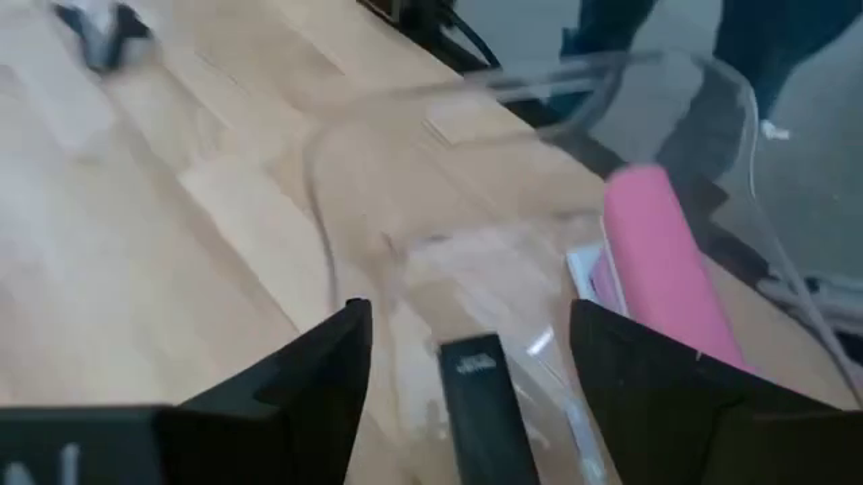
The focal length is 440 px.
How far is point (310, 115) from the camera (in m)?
0.32
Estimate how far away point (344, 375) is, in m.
0.08
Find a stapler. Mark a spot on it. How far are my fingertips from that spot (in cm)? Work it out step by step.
Where the fingertips would meet: pixel (475, 322), depth ≈ 11.0 cm
Stapler: pixel (479, 396), depth ≈ 18.7 cm
Forward = object depth - fingertip depth = 18.7 - 11.0 = 7.7 cm
Right of the fingertips ≈ 0.9 cm
Down from the fingertips ≈ 4.6 cm
Straight-line distance = √(forward² + right² + down²) = √(7.7² + 0.9² + 4.6²) = 9.0 cm
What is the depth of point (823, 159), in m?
0.26
